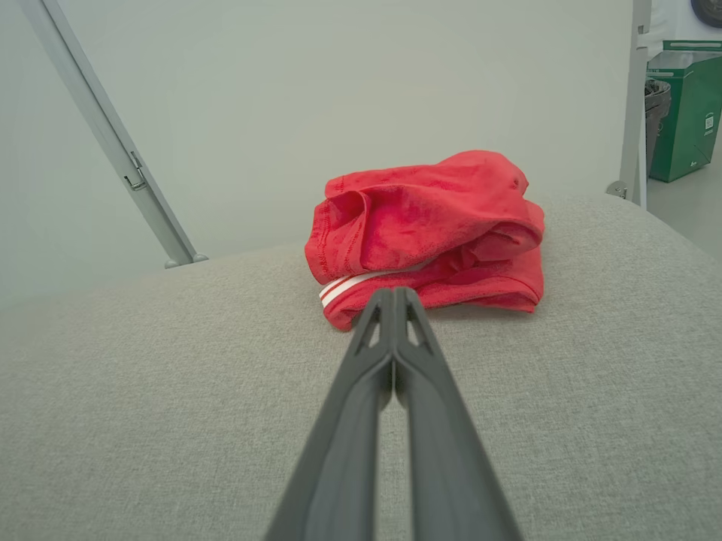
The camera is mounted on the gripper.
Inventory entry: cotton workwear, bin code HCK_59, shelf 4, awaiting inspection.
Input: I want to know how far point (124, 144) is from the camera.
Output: Approximately 70.4 cm.
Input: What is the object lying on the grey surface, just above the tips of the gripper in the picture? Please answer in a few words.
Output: A red piece of clothing
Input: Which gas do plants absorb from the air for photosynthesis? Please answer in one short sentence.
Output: Plants absorb carbon dioxide for photosynthesis.
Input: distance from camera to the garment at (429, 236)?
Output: It's 24.9 cm away.
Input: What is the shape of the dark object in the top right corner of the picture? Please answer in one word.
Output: Round
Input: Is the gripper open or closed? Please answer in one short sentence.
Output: The gripper is closed.
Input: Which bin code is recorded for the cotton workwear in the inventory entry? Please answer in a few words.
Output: Bin code HCK_59
